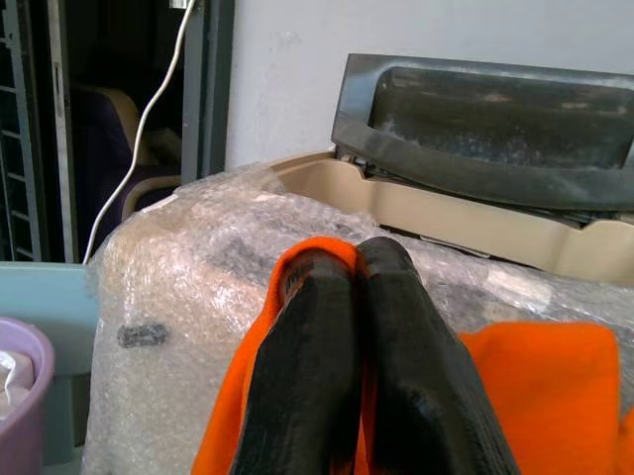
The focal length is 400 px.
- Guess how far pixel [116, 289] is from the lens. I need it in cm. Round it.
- 31 centimetres
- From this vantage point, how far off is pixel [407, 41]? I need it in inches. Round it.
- 26 inches
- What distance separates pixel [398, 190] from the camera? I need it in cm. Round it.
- 58 centimetres
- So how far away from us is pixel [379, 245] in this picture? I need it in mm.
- 92 millimetres
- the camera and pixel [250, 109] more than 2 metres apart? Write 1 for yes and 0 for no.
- 0
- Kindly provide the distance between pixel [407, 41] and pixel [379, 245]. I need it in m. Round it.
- 0.67 metres
